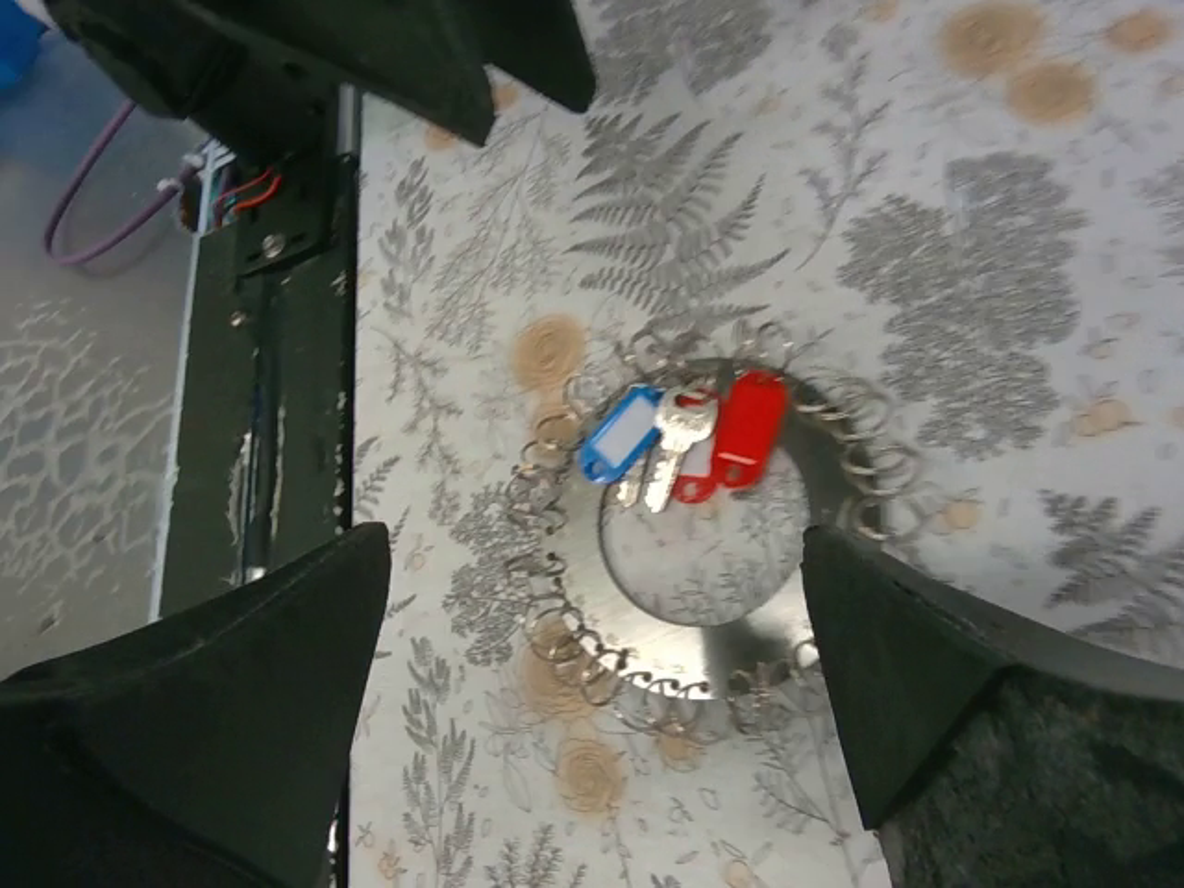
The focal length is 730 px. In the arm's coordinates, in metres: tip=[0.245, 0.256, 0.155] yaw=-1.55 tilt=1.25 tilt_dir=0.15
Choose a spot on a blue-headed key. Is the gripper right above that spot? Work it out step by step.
Blue-headed key: at (626, 433)
Spot straight below the gripper: (736, 624)
Offset right in the image ~ -0.040 m
Offset up in the image ~ 0.081 m
Image right, in the arm's axes = (cos(yaw), sin(yaw)) = (cos(-1.55), sin(-1.55)) = (0.021, -1.000)
Image up, in the arm's axes = (-sin(yaw), cos(yaw)) = (1.000, 0.021)
Move = offset right * image right + offset up * image up = -0.040 * (0.021, -1.000) + 0.081 * (1.000, 0.021) = (0.080, 0.042) m
Goal = tip + move = (0.245, 0.256) + (0.080, 0.042) = (0.325, 0.298) m
Length of the move = sqrt(0.080**2 + 0.042**2) = 0.090 m
Lined up (within 0.02 m)? 0.090 >= 0.02, so no
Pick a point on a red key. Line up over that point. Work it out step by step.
Red key: at (759, 398)
Spot straight below the gripper: (736, 624)
Offset right in the image ~ 0.017 m
Offset up in the image ~ 0.088 m
Image right, in the arm's axes = (cos(yaw), sin(yaw)) = (cos(-1.55), sin(-1.55)) = (0.021, -1.000)
Image up, in the arm's axes = (-sin(yaw), cos(yaw)) = (1.000, 0.021)
Move = offset right * image right + offset up * image up = 0.017 * (0.021, -1.000) + 0.088 * (1.000, 0.021) = (0.088, -0.015) m
Goal = tip + move = (0.245, 0.256) + (0.088, -0.015) = (0.333, 0.241) m
Length of the move = sqrt(0.088**2 + (-0.015)**2) = 0.089 m
Lined up before the move (within 0.02 m)? 0.089 >= 0.02, so no
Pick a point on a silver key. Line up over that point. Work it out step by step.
Silver key: at (685, 424)
Spot straight below the gripper: (736, 624)
Offset right in the image ~ -0.015 m
Offset up in the image ~ 0.082 m
Image right, in the arm's axes = (cos(yaw), sin(yaw)) = (cos(-1.55), sin(-1.55)) = (0.021, -1.000)
Image up, in the arm's axes = (-sin(yaw), cos(yaw)) = (1.000, 0.021)
Move = offset right * image right + offset up * image up = -0.015 * (0.021, -1.000) + 0.082 * (1.000, 0.021) = (0.082, 0.017) m
Goal = tip + move = (0.245, 0.256) + (0.082, 0.017) = (0.327, 0.273) m
Length of the move = sqrt(0.082**2 + 0.017**2) = 0.084 m
Lined up before the move (within 0.02 m)? 0.084 >= 0.02, so no
